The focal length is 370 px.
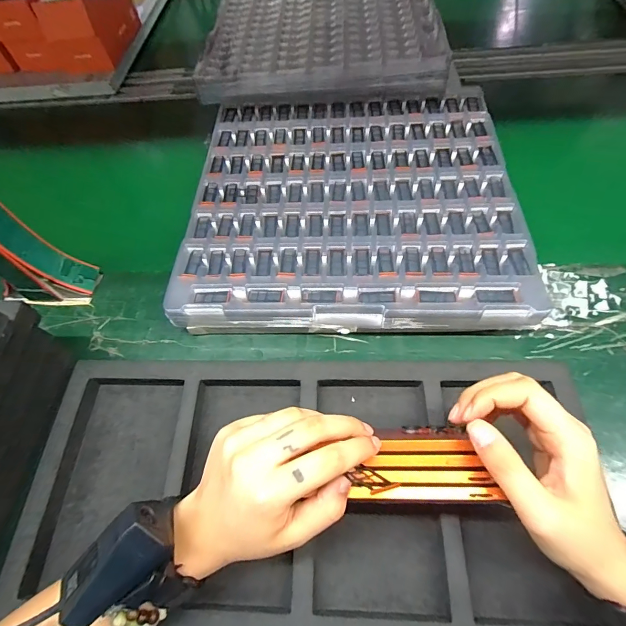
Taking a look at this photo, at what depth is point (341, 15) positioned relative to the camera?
627 mm

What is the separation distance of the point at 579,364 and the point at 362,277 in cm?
23.7

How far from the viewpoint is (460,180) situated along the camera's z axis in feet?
1.514

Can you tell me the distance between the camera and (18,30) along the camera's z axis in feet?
2.207

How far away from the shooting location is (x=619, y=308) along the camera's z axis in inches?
16.00

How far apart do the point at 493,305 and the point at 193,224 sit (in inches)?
13.96

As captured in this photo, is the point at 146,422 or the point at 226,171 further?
the point at 226,171

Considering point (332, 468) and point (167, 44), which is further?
point (167, 44)

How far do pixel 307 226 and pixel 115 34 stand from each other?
0.628 meters

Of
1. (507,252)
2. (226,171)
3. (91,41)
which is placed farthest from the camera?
(91,41)

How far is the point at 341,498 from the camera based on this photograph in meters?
0.228

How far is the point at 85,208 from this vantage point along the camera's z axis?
3.400 feet

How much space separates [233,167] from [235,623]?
1.607 ft

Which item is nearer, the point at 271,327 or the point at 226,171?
the point at 271,327

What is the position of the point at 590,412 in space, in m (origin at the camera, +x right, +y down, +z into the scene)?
(0.265, 0.095, 0.353)

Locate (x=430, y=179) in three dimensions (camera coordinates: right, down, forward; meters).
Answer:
(0.148, -0.170, 0.469)

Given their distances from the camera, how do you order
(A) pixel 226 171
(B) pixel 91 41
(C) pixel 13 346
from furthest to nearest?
(B) pixel 91 41 → (A) pixel 226 171 → (C) pixel 13 346

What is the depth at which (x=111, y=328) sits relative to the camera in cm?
44.9

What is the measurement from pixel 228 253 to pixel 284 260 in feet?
0.216

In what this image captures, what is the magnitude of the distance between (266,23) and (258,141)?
0.933ft

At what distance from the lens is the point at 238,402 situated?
0.377 metres

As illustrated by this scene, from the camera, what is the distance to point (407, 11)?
0.616m

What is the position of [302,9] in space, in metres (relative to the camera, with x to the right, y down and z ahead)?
(-0.019, -0.540, 0.658)
